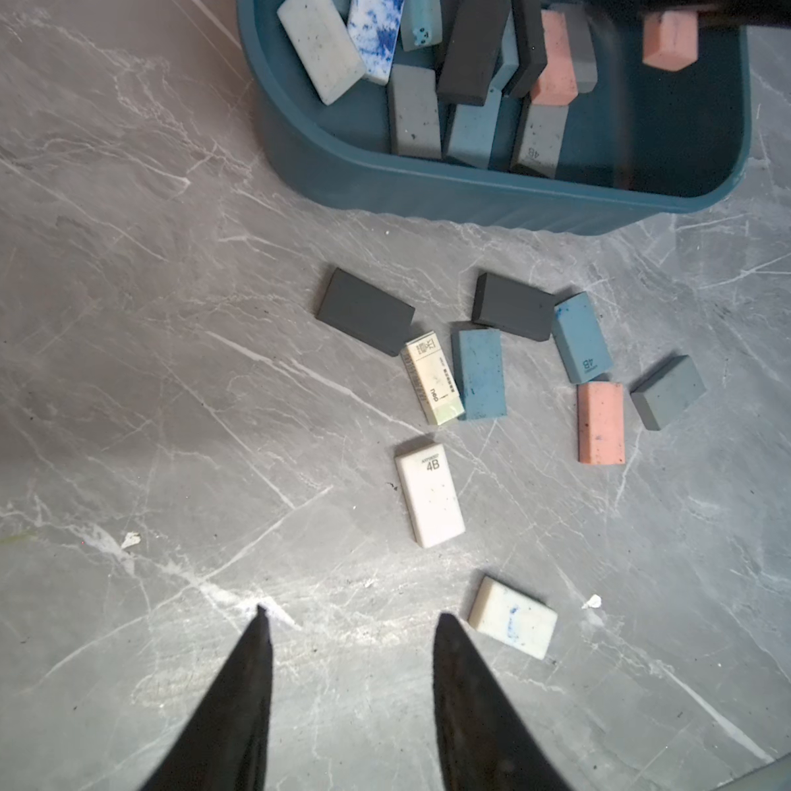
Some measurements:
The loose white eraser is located 168 mm from the end effector's fingertips.
